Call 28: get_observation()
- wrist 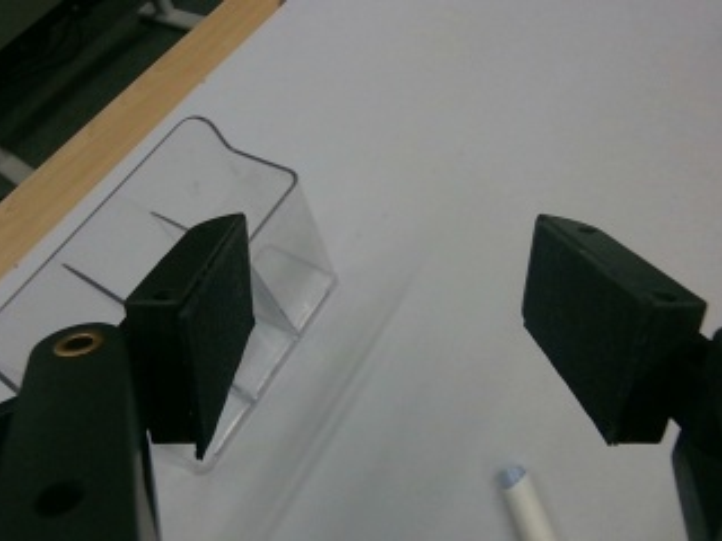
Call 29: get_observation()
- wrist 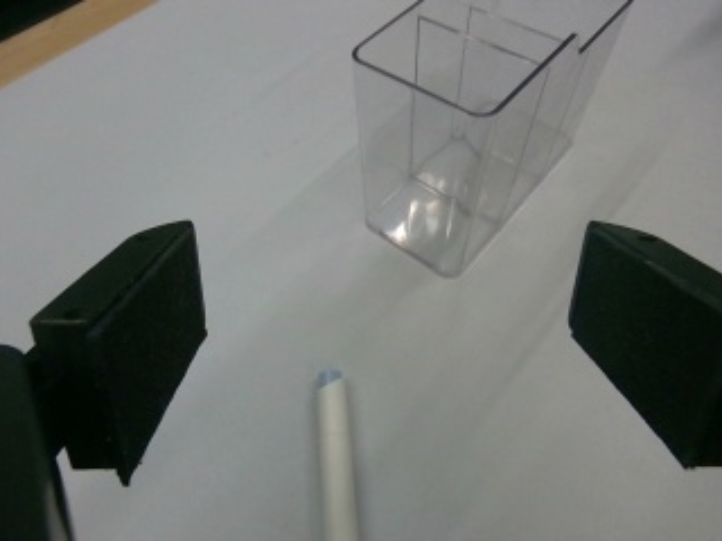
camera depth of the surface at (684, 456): 3 inches
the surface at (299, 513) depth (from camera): 8 inches
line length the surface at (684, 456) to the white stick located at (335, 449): 6 inches
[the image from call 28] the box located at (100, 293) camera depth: 8 inches
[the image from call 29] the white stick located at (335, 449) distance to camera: 8 inches
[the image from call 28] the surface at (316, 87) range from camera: 15 inches
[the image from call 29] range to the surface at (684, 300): 3 inches
